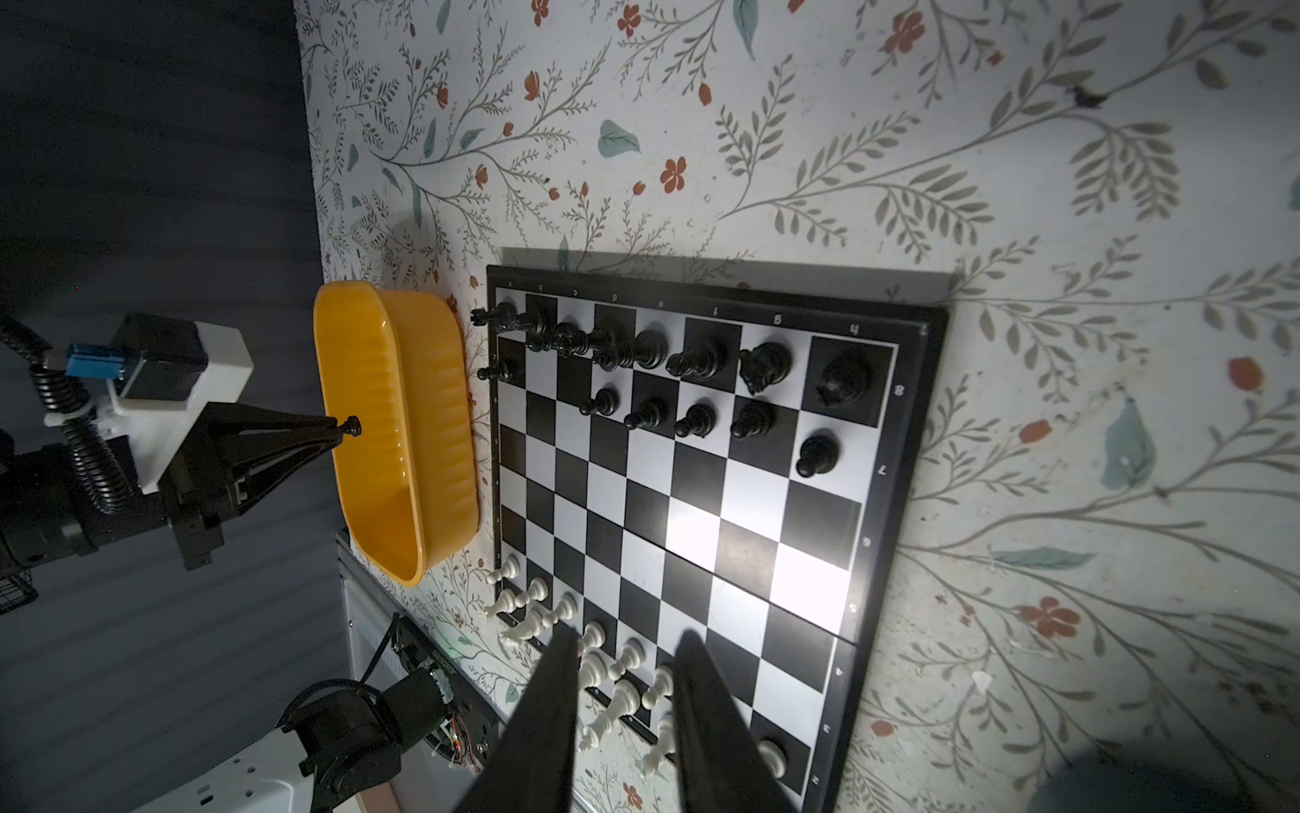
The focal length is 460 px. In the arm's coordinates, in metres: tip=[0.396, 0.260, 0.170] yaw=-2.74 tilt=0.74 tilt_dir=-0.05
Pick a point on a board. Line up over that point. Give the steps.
Board: pixel (908, 450)
Going straight down, the gripper lands at: (818, 477)
Error right in the picture ≈ 0.031 m
Error up in the picture ≈ 0.015 m
Picture right, in the arm's axes = (cos(yaw), sin(yaw)) = (cos(-2.74), sin(-2.74)) = (-0.920, -0.391)
Picture up, in the arm's axes = (-sin(yaw), cos(yaw)) = (0.391, -0.920)
Move = error right × picture right + error up × picture up = 0.031 × (-0.920, -0.391) + 0.015 × (0.391, -0.920) = (-0.023, -0.026) m
New position = tip + move = (0.396, 0.260) + (-0.023, -0.026) = (0.373, 0.234) m
Distance to move = √((-0.023)² + (-0.026)²) = 0.035 m
Lined up to begin with (within 0.02 m)? 0.035 ≥ 0.02, so no
